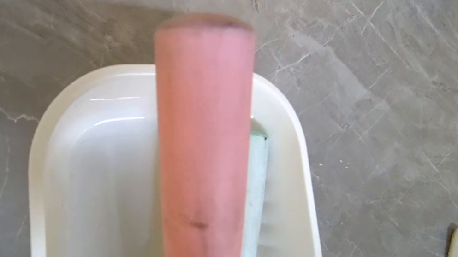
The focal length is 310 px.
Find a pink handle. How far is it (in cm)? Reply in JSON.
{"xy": [204, 46], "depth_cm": 6.1}
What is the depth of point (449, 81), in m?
0.424
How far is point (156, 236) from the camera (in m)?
0.216
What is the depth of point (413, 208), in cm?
35.1
